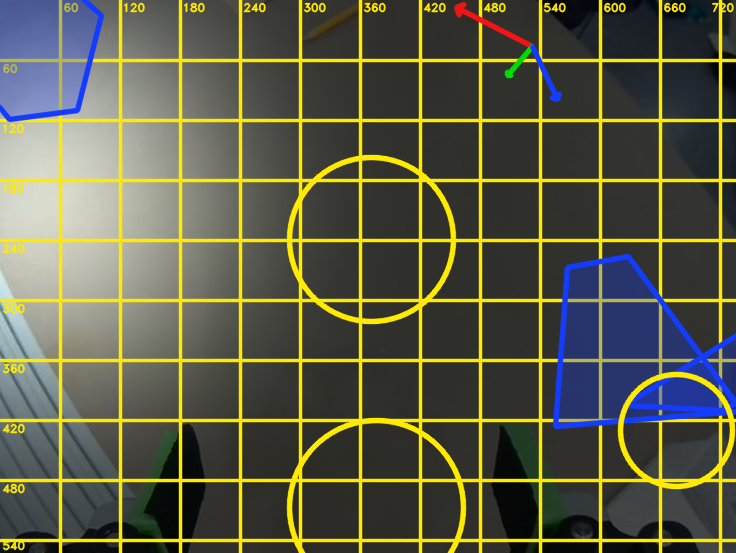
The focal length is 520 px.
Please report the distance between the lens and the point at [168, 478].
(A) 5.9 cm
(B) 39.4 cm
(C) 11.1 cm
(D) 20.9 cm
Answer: C
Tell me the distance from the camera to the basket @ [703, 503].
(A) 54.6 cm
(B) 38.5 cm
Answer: B
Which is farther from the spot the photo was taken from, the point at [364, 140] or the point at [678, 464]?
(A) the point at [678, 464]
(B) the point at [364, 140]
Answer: B
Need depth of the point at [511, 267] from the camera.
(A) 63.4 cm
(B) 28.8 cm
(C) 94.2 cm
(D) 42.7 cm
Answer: D
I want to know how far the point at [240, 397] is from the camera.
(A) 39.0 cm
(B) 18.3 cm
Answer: A
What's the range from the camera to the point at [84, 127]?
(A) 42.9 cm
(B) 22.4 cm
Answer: A
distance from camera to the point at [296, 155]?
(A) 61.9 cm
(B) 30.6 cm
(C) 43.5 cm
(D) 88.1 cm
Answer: C
